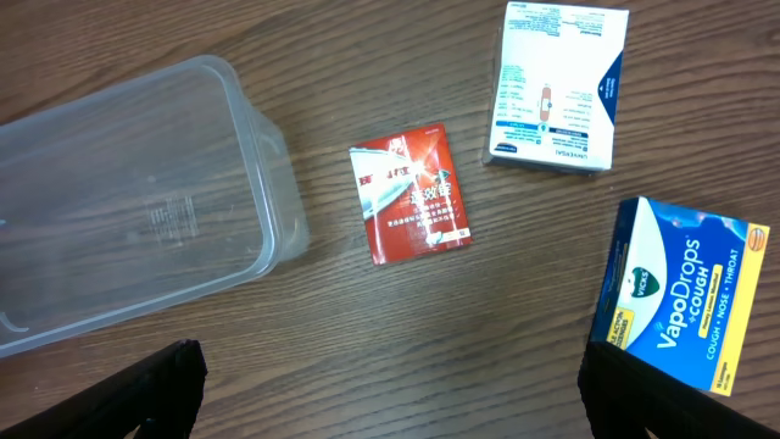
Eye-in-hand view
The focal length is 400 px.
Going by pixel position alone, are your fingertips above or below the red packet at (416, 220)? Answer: Below
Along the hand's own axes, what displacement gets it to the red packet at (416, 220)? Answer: Right by 19 mm, down by 44 mm and forward by 177 mm
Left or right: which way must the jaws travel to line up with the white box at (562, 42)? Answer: Right
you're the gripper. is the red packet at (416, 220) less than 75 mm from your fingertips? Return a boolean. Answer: False
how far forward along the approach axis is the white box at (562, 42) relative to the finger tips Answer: Approximately 218 mm
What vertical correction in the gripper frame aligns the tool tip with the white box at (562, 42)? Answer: Up by 69 mm
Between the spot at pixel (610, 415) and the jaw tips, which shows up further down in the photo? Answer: The spot at pixel (610, 415)
